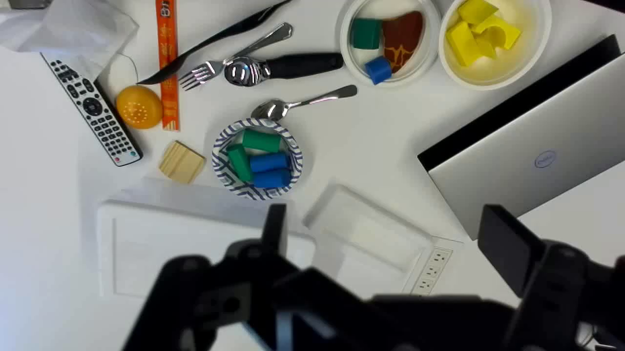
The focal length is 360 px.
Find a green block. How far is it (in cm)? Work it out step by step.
Location: (366, 33)
Edges: (350, 33), (382, 34)
Size in the image = √((382 − 350)² + (34 − 33)²) = 32 px
True size ≈ 4.6 cm
Depth = focal length × true size ÷ size in the image = 360 × 4.6 ÷ 32 = 51.7 cm
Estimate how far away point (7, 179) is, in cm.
63.4
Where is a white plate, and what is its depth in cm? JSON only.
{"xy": [349, 64], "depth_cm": 54.8}
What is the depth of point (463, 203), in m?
0.640
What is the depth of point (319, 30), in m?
0.538
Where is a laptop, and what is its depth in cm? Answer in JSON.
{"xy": [532, 156], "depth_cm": 58.9}
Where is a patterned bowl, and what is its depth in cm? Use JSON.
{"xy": [222, 167], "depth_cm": 60.1}
